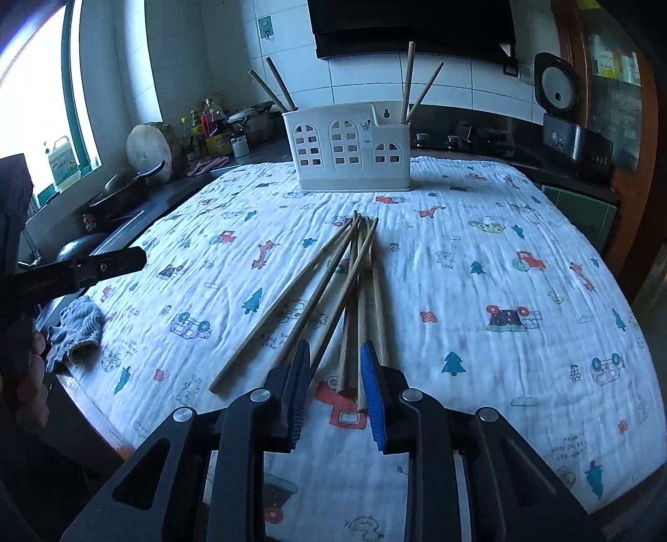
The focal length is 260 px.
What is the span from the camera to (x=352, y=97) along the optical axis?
38.16 inches

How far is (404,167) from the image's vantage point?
35.1cm

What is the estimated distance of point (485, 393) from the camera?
132 mm

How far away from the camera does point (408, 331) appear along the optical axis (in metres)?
0.18

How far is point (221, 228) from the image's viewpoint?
0.35 m

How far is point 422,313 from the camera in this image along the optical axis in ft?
0.62

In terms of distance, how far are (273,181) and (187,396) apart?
457mm

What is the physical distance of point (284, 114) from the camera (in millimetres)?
332

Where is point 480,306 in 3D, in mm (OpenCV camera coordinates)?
(121, 18, 185)

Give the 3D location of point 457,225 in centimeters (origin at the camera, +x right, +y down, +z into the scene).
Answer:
(15.1, -7.0, 27.8)

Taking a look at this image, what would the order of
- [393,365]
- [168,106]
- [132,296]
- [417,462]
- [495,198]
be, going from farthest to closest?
[168,106] → [495,198] → [132,296] → [393,365] → [417,462]

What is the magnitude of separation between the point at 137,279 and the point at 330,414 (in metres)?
0.33

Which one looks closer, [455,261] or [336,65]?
[455,261]

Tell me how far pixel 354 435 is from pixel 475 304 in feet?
0.45

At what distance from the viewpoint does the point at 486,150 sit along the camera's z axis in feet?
2.20

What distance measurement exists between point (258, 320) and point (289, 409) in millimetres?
144

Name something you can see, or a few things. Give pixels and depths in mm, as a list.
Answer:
- white holder (350,150): 348 mm
- patterned cloth (480,233): 262 mm
